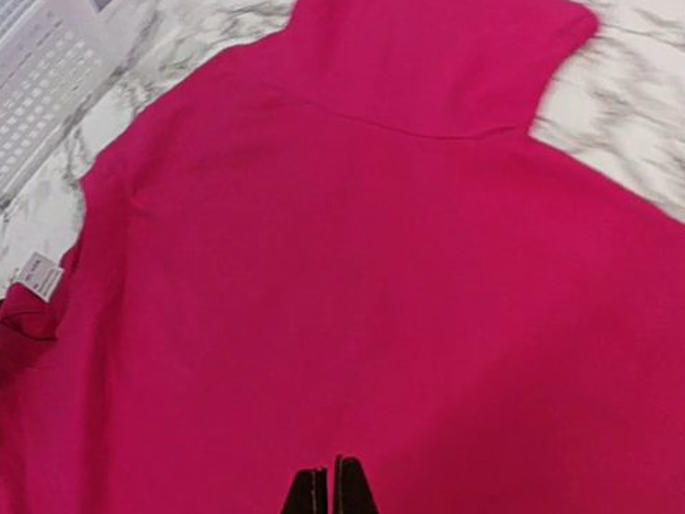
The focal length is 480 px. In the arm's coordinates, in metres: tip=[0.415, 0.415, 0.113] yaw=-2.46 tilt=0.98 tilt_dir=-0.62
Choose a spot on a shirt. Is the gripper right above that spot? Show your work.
Shirt: pixel (405, 264)
Where the gripper would land: (405, 479)
Gap right in the image ≈ 0.008 m
Gap up in the image ≈ 0.092 m
Image right, in the arm's axes = (cos(yaw), sin(yaw)) = (cos(-2.46), sin(-2.46)) = (-0.777, -0.630)
Image up, in the arm's axes = (-sin(yaw), cos(yaw)) = (0.630, -0.777)
Move = gap right × image right + gap up × image up = 0.008 × (-0.777, -0.630) + 0.092 × (0.630, -0.777) = (0.052, -0.077) m
Target = tip + move = (0.415, 0.415) + (0.052, -0.077) = (0.467, 0.338) m
Distance to move = √(0.052² + (-0.077)²) = 0.093 m
Lined up (within 0.02 m)? 0.093 ≥ 0.02, so no
